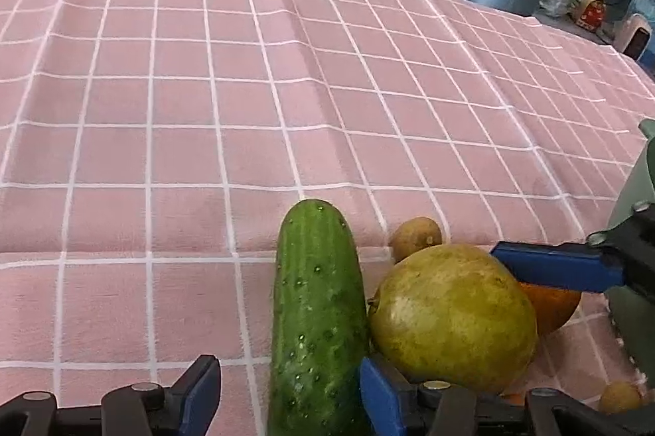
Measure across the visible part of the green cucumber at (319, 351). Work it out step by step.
True span ≈ 3.5 cm
Opposite edges: (271, 351), (369, 351)
Span in pixels = 369 − 271 = 98 px
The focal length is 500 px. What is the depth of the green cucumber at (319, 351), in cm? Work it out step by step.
Depth = focal length × true span ÷ span in pixels = 500 × 3.5 ÷ 98 = 17.9 cm
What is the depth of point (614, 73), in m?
0.503
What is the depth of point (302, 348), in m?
0.168
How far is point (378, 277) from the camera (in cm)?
23.2
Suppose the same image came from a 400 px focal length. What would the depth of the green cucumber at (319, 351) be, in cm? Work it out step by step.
Depth = focal length × true span ÷ span in pixels = 400 × 3.5 ÷ 98 = 14.3 cm
